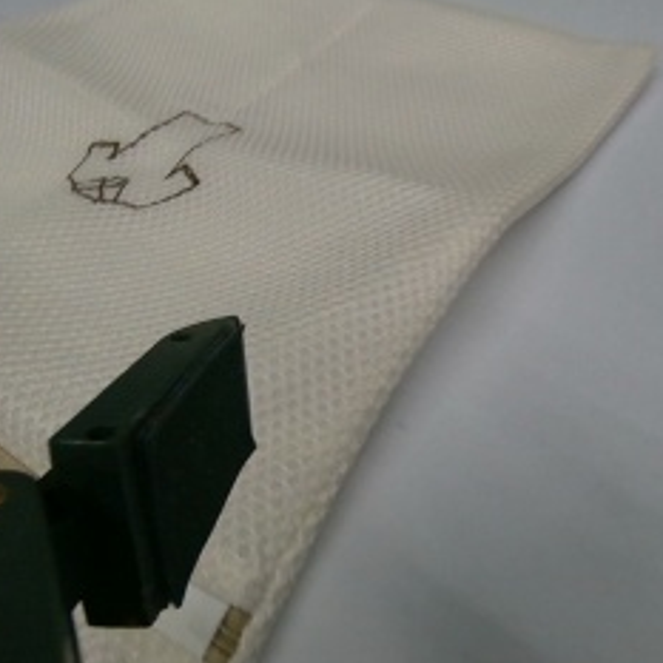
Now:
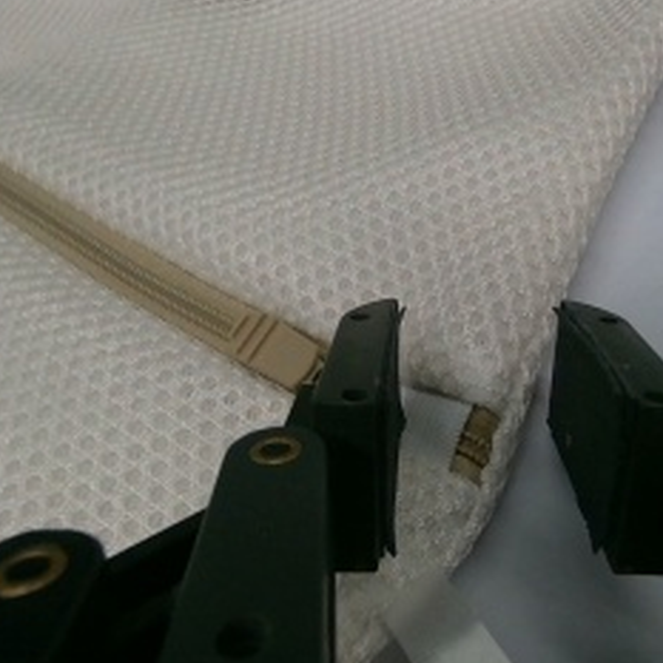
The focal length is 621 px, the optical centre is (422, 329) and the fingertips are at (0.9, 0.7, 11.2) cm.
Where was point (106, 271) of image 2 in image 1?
[237, 553]
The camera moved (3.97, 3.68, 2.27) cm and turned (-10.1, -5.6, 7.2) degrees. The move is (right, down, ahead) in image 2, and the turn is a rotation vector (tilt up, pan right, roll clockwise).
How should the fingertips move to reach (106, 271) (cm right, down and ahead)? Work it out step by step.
In image 1: (237, 553)
Lens distortion: small
Without the rotation = (237, 553) rotated by (10.1, 5.6, -7.2) degrees = (329, 448)
Parallax in x = 329 − 106 = 223 px
Pixels from centre = 329 − 422 = -93 px
Depth = (focal length × move right − pixels from centre × move ahead) / parallax = (621 × 3.97 − (-93) × 2.27) / 223 = (2465.37 − (-211.11)) / 223 = 2676.48 / 223 = 12.0 cm
Right of the camera = (x − centre x) × depth / focal length = (106 − 422) × 12.0 / 621 = -6.1 cm
Down from the camera = (y − centre y) × depth / focal length = (271 − 329) × 12.0 / 621 = -1.1 cm
From the fingertips = (right, down, depth) − fingertips = (-6.1, -1.1, 12.0) − (0.9, 0.7, 11.2) = (-7.0, -1.8, 0.8) cm
Between the fingers? no
